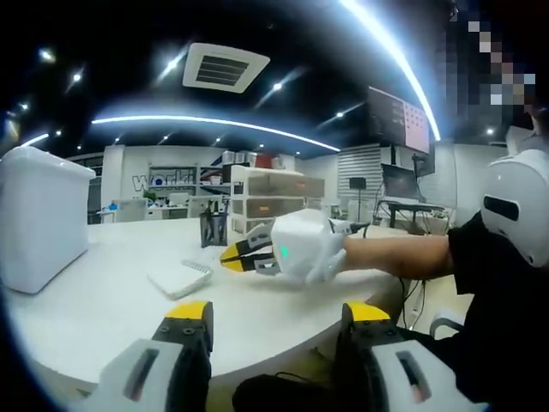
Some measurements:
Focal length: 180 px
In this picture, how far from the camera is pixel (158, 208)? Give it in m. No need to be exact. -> The camera is separated from pixel (158, 208) by 2.4 meters.
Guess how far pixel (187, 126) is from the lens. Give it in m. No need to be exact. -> Pixel (187, 126) has a depth from the camera of 3.7 meters.
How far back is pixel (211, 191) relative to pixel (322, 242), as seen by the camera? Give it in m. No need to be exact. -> How much farther pixel (211, 191) is than pixel (322, 242) from the camera: 4.8 meters.
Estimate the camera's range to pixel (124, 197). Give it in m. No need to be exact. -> Seen from the camera, pixel (124, 197) lies at a depth of 3.7 meters.
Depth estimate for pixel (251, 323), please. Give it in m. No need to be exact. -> The camera is separated from pixel (251, 323) by 0.2 meters.
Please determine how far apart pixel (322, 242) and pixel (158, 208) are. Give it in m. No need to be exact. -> distance from pixel (322, 242) to pixel (158, 208) is roughly 2.9 meters
